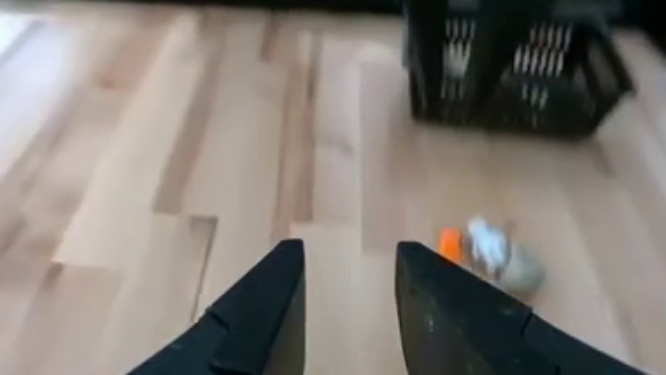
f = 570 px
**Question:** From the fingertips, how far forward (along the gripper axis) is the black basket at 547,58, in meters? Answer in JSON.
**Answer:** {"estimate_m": 0.375}

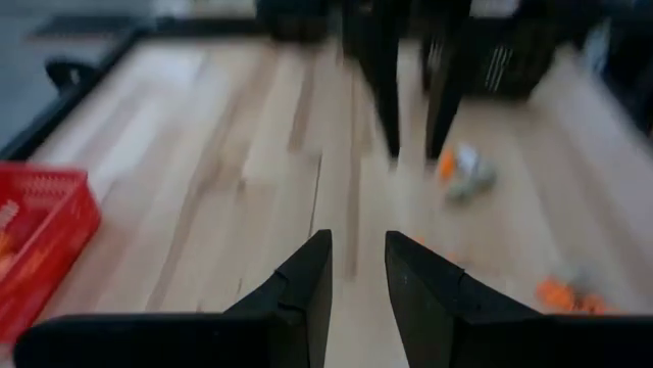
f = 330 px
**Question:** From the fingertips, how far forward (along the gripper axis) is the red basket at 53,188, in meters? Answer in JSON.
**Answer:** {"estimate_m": 0.198}

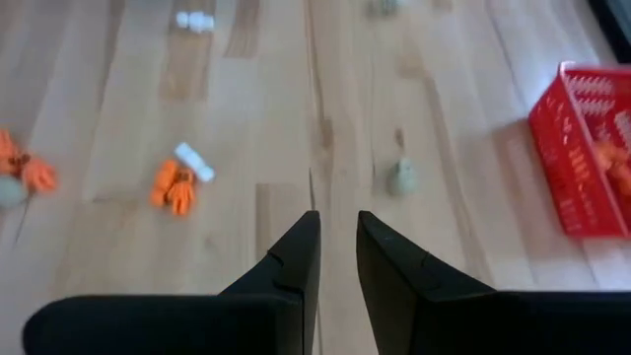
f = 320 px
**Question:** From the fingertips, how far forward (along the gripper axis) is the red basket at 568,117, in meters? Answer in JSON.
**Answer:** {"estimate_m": 0.167}

